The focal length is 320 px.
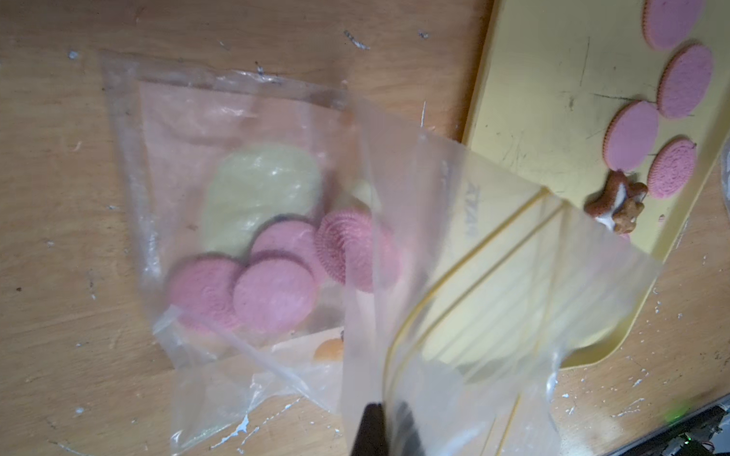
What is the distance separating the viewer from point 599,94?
0.20 m

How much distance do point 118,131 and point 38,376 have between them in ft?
0.40

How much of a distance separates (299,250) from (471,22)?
142 millimetres

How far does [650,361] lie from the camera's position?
36.3 cm

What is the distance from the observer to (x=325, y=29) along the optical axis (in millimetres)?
146

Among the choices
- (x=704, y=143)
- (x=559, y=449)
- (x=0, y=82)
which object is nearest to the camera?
(x=0, y=82)

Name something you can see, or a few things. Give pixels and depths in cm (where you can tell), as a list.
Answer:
- brown star cookie [615, 202]: 23.0 cm
- clear resealable bag [482, 223]

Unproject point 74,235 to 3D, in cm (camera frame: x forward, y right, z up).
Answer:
(14.6, -12.6, -0.3)

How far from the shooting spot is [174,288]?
168 millimetres

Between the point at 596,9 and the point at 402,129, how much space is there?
0.425 ft

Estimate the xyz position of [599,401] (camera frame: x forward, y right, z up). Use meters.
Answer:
(0.361, 0.276, -0.190)

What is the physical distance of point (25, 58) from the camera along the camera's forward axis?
123mm

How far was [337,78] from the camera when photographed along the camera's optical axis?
154 millimetres

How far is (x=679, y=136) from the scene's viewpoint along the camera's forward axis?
23.8cm

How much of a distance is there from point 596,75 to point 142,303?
0.28 m

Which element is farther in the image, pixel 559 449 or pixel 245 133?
pixel 559 449

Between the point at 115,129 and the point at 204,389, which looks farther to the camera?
the point at 204,389

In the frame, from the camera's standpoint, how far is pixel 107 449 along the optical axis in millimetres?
190
